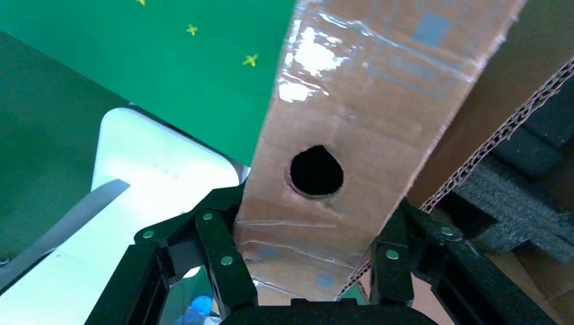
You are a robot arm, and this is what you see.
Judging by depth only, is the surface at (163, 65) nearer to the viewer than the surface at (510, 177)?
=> No.
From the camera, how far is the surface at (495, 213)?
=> Approximately 30.0 centimeters.
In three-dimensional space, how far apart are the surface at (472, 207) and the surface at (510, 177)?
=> Approximately 5.8 centimeters.
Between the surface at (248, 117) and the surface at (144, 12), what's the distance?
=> Approximately 16.1 centimeters.
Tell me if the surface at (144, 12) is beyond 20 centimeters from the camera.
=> Yes.
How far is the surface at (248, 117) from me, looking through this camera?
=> Approximately 36.3 centimeters.
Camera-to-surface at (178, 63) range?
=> Approximately 34.7 centimeters.
